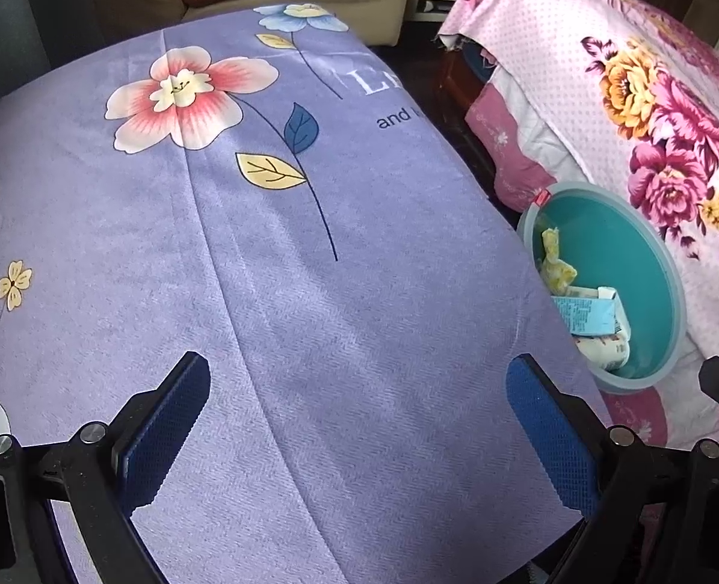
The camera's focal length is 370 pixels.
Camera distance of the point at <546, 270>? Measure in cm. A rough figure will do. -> ~40 centimeters
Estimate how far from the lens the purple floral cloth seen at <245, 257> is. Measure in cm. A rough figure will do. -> ~21 centimeters
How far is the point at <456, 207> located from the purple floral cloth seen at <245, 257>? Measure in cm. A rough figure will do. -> ~14 centimeters
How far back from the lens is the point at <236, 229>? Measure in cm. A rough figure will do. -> ~22 centimeters
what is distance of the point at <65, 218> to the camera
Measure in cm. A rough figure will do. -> ~21 centimeters
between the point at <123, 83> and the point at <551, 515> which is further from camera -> the point at <123, 83>
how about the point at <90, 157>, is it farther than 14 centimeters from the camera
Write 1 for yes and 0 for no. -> 1
